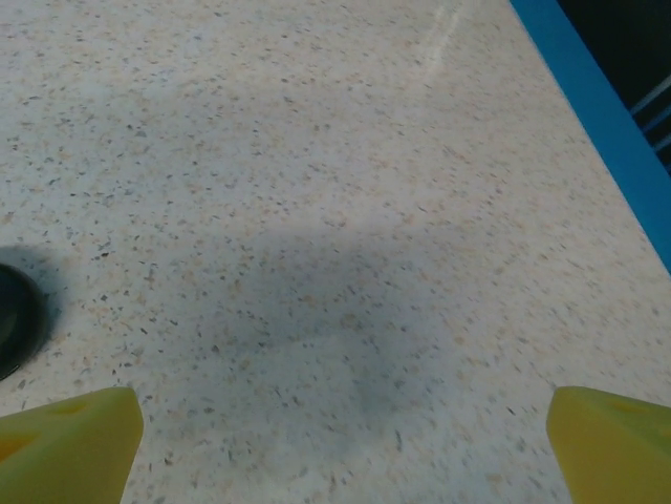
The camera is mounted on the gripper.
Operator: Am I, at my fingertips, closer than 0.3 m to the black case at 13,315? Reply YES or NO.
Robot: YES.
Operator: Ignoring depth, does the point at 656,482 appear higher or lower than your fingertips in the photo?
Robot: Lower.
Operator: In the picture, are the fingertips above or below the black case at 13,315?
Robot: Below.
